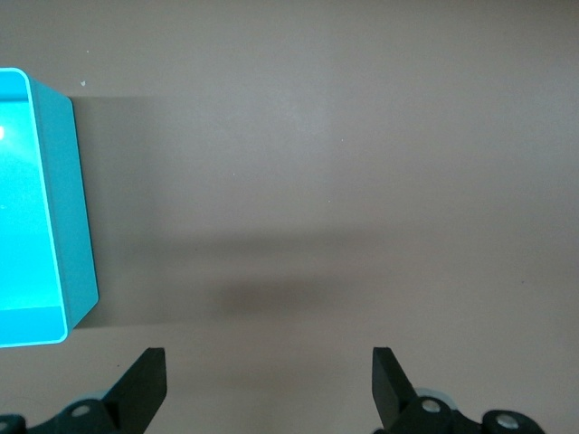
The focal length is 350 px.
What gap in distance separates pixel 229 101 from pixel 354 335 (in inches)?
16.49

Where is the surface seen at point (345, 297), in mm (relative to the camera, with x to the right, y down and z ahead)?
(86, 123, 569)

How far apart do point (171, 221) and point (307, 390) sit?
36.0 cm

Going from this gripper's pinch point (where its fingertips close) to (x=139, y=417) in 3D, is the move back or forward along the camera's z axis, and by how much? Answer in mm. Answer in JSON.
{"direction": "back", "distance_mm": 39}

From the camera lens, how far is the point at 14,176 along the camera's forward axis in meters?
0.505

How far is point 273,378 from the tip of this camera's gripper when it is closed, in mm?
469

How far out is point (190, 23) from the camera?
485 mm

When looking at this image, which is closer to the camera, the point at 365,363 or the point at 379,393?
the point at 379,393

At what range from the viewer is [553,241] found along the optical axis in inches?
22.50

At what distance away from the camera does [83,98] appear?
0.492 meters

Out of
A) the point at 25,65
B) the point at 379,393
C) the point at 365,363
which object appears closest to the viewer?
the point at 379,393

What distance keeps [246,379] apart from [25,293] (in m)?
0.371

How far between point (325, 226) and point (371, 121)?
171 millimetres

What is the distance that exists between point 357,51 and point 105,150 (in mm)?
391

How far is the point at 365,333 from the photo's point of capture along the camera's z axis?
1.910ft

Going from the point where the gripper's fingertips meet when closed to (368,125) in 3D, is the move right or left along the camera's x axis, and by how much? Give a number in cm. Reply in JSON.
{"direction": "right", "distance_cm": 12.4}

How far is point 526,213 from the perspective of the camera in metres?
0.560

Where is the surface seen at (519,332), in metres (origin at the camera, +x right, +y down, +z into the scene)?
(0.391, 0.192, 0.598)

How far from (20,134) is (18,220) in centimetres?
12.5

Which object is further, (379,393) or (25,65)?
(25,65)

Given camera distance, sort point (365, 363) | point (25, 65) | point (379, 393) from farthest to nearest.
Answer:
point (365, 363) → point (25, 65) → point (379, 393)

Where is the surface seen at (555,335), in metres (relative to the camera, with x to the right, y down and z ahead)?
(0.456, 0.200, 0.603)

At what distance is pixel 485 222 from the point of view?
55.8 cm

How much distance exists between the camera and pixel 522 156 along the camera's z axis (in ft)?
1.781

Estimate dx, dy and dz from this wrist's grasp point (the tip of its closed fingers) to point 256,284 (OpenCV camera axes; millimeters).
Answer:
(-46, 38, 392)

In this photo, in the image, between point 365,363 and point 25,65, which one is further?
point 365,363

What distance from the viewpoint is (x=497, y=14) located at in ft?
1.655
